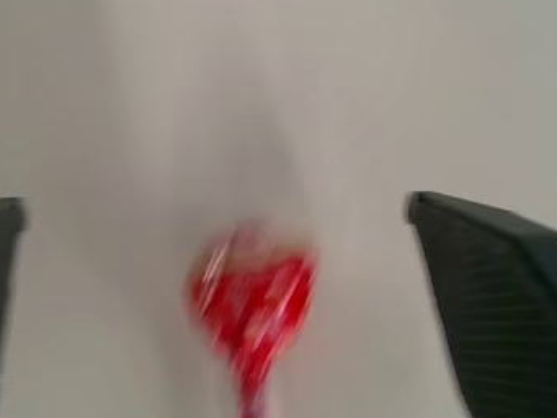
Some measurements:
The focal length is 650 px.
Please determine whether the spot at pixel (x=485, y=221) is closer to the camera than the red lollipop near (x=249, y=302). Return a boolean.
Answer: True
